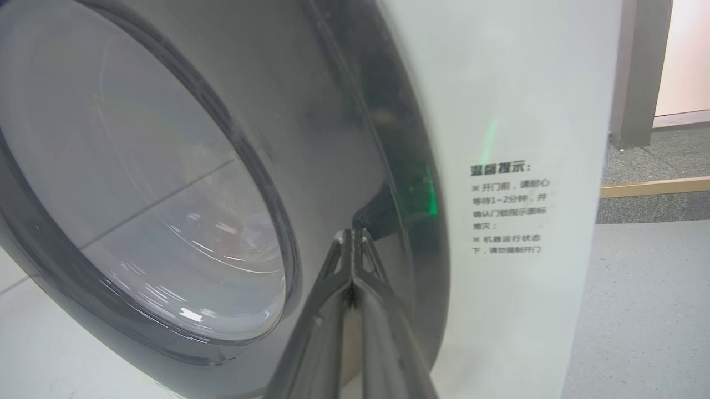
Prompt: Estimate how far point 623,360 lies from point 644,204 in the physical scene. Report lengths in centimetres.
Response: 54.6 centimetres

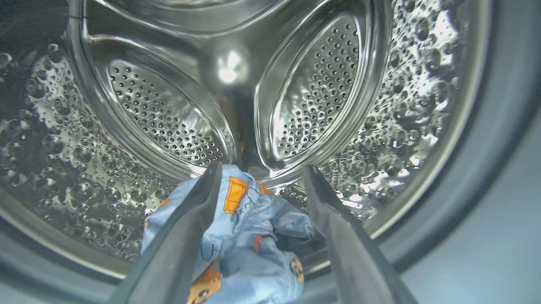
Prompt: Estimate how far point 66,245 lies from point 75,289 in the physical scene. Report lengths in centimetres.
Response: 3.9 centimetres

